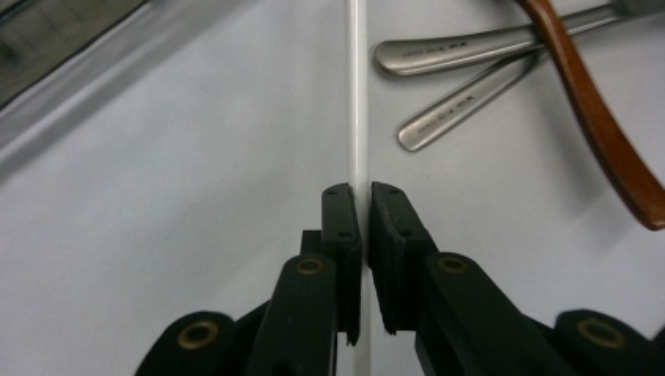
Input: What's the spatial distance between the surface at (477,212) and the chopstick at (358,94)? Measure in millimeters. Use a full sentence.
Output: Taking depth into account, the surface at (477,212) and the chopstick at (358,94) are 88 millimeters apart.
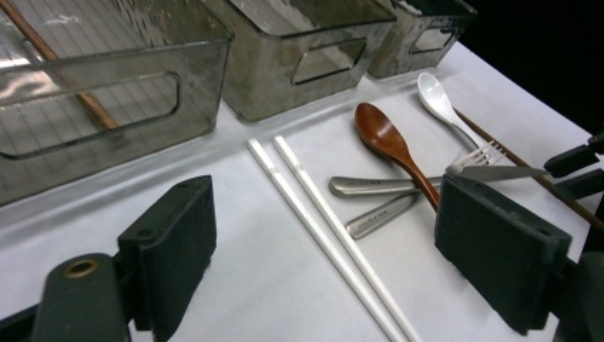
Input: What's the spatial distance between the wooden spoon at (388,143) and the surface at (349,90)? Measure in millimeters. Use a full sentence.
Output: Taking depth into account, the wooden spoon at (388,143) and the surface at (349,90) are 88 millimeters apart.
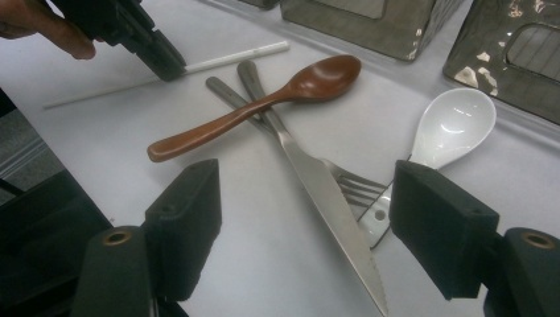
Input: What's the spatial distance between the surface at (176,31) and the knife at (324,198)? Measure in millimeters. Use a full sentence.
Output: Taking depth into account, the surface at (176,31) and the knife at (324,198) are 268 millimeters apart.
